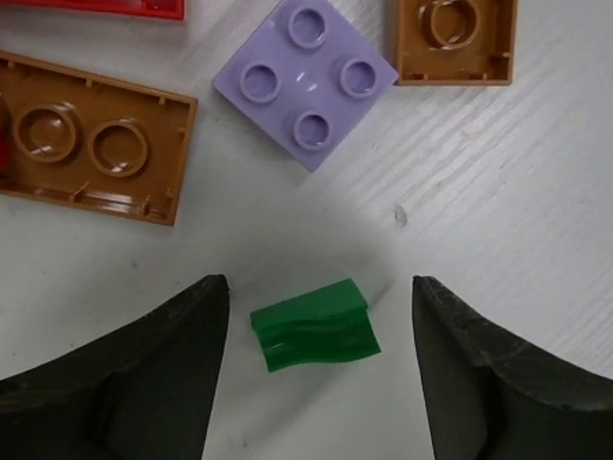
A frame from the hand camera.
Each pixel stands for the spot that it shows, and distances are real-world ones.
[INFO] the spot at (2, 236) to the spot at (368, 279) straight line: 9.9cm
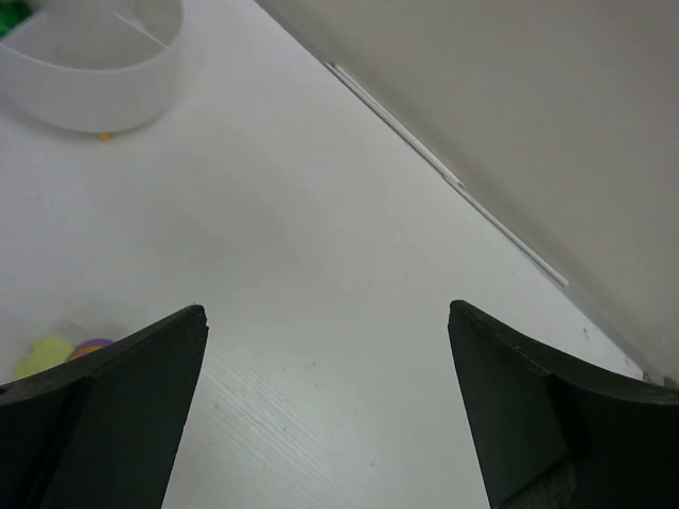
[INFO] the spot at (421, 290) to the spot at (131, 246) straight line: 28.6cm
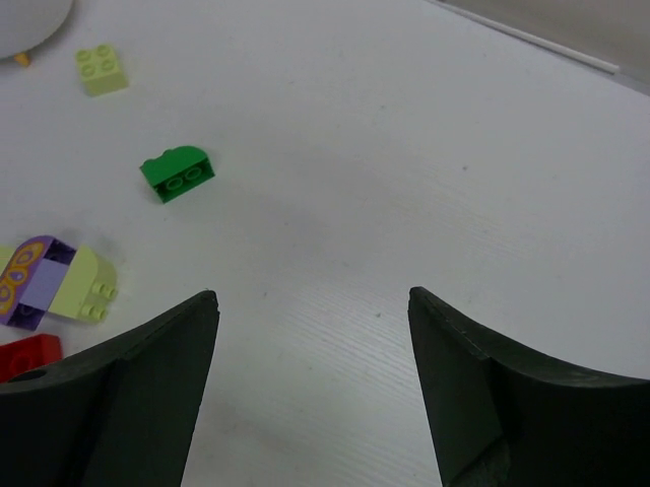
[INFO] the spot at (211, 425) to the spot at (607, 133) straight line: 43.1cm
